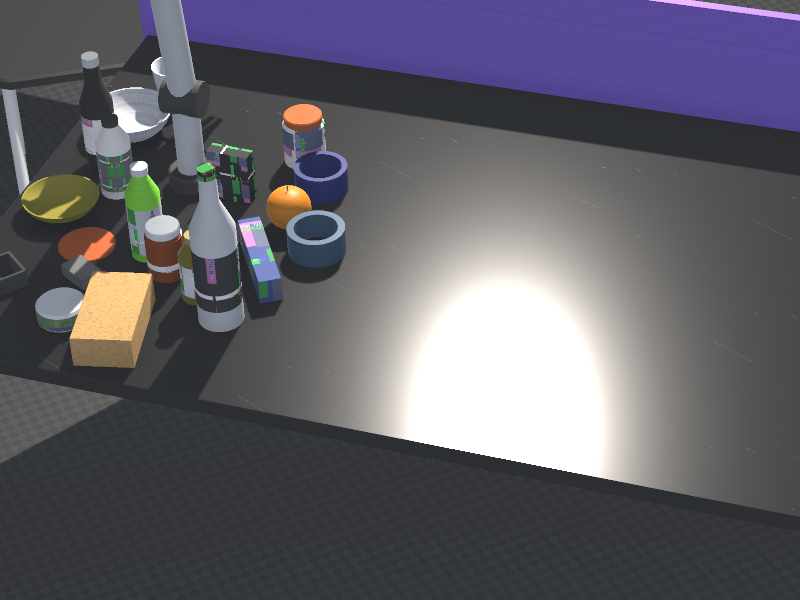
Input: Estimate the distance from the camera to the point at [196, 157].
Options: 0.98 m | 1.55 m | 2.47 m | 3.92 m
Output: 3.92 m
Input: I want to know how far the bottle at [215, 258] is from the camera.
Options: 3.54 m | 4.97 m
Output: 3.54 m
Input: In this picture, how far from the camera is the jar at [302, 132]?
Options: 3.94 m | 2.39 m
Output: 3.94 m
Input: Depth of the point at [142, 552] from the viewer?
Options: 4.48 m | 2.37 m
Output: 4.48 m
Input: How do the point at [410, 589] and the point at [214, 230] compare, which is closer to the camera?
Options: the point at [410, 589] | the point at [214, 230]
Output: the point at [214, 230]
Input: Find the distance between the box at [112, 319] and the camera.
Options: 2.47 m | 7.50 m | 3.58 m | 5.18 m
Output: 3.58 m
Input: For this image, is the point at [274, 589] less than 2 m away from the camera?
Options: Yes | No
Output: No
Input: Looking at this photo, what's the depth of the point at [290, 78]?
Options: 8.74 m | 4.25 m
Output: 4.25 m
